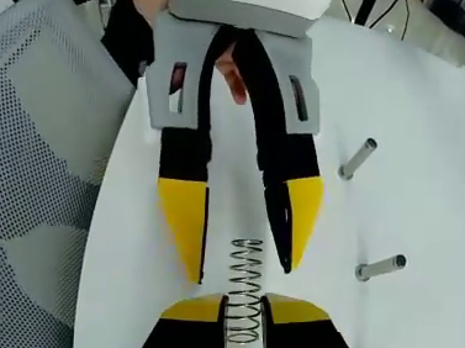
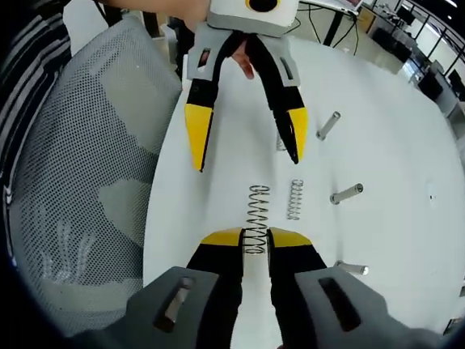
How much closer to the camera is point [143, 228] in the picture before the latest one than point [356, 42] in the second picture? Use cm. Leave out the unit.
162.4

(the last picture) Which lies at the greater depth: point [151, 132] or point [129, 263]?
point [151, 132]

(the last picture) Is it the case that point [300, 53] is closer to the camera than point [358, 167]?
No.

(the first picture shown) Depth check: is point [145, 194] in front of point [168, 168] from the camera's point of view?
No.

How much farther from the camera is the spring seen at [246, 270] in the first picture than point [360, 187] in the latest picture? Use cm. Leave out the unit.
4.6

